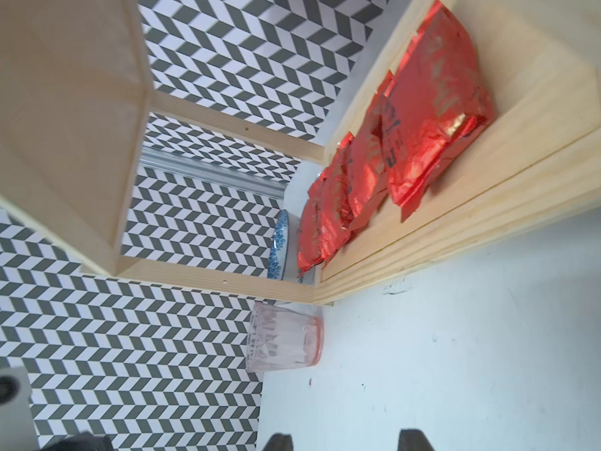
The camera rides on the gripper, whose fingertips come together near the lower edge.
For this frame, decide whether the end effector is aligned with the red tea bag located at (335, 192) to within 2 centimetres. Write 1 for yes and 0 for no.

0

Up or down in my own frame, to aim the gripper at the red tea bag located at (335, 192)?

up

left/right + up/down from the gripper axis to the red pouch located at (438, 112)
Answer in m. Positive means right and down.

[+0.049, -0.084]

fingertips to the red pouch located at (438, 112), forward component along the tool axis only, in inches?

3.3

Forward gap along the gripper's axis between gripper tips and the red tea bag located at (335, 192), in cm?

16.9

